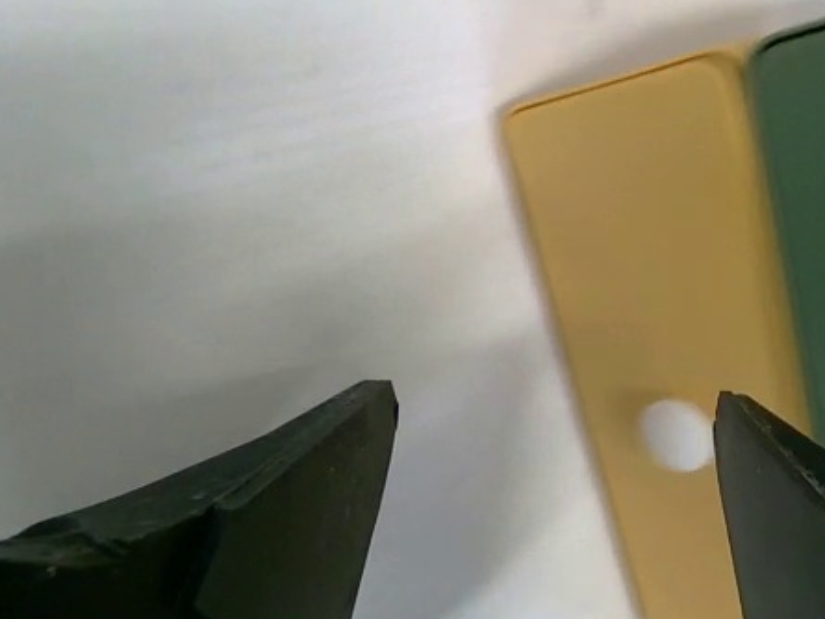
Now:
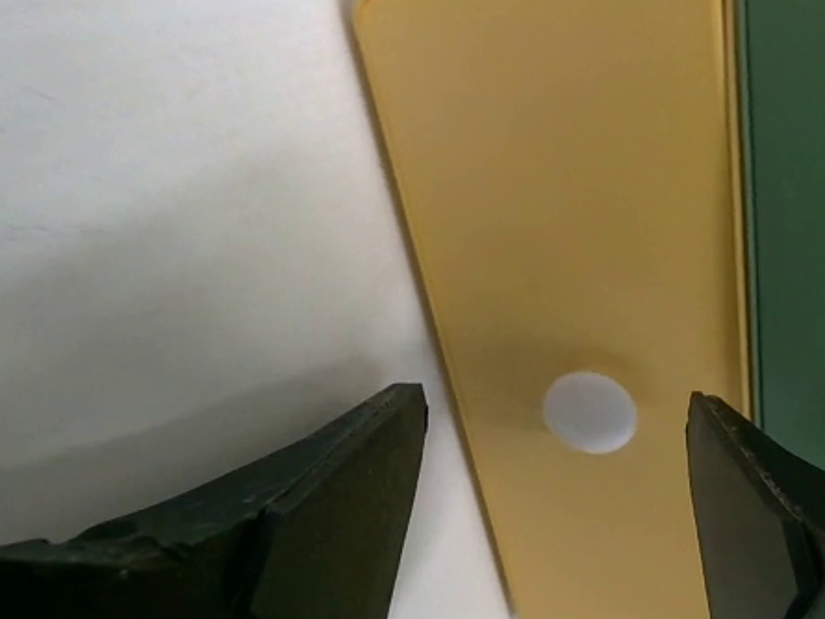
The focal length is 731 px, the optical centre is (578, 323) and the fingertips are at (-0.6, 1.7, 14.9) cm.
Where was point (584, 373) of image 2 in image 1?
[669, 401]
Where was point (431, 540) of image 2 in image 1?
[558, 542]
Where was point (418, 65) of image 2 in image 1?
[539, 164]
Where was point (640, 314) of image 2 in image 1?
[709, 351]
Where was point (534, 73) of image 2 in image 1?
[613, 165]
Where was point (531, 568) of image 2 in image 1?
[652, 583]
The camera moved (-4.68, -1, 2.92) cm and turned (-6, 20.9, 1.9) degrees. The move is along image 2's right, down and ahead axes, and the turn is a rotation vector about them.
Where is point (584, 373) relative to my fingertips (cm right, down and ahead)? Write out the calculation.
In image 1: (669, 401)
Lens distortion: small
Corrected for the turn = (669, 401) rotated by (6, -20.9, -1.9) degrees = (400, 326)
Parallax in x = 400 − 584 = -184 px
Pixels from centre = 400 − 578 = -178 px
Depth = (focal length × move right − pixels from centre × move ahead) / parallax = (731 × (-4.68) − (-178) × 2.92) / (-184) = (-3421.08 − (-519.76)) / (-184) = -2901.32 / (-184) = 15.8 cm
Right of the camera = (x − centre x) × depth / focal length = (584 − 578) × 15.8 / 731 = 0.1 cm
Down from the camera = (y − centre y) × depth / focal length = (373 − 323) × 15.8 / 731 = 1.1 cm
From the fingertips = (right, down, depth) − fingertips = (0.1, 1.1, 15.8) − (-0.6, 1.7, 14.9) = (0.7, -0.6, 0.9) cm
If I closed now, would that point be between the fingertips? maybe
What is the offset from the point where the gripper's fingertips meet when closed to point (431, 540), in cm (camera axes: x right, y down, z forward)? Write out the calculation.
In image 1: (558, 542)
Lens distortion: small
Corrected for the turn = (558, 542) rotated by (6, -20.9, -1.9) degrees = (287, 479)
Parallax in x = 287 − 431 = -144 px
Pixels from centre = 287 − 578 = -291 px
Depth = (focal length × move right − pixels from centre × move ahead) / parallax = (731 × (-4.68) − (-291) × 2.92) / (-144) = (-3421.08 − (-849.72)) / (-144) = -2571.36 / (-144) = 17.9 cm
Right of the camera = (x − centre x) × depth / focal length = (431 − 578) × 17.9 / 731 = -3.6 cm
Down from the camera = (y − centre y) × depth / focal length = (540 − 323) × 17.9 / 731 = 5.3 cm
From the fingertips = (right, down, depth) − fingertips = (-3.6, 5.3, 17.9) − (-0.6, 1.7, 14.9) = (-3.0, 3.6, 3.0) cm
If I closed now, would that point be between the fingertips? no
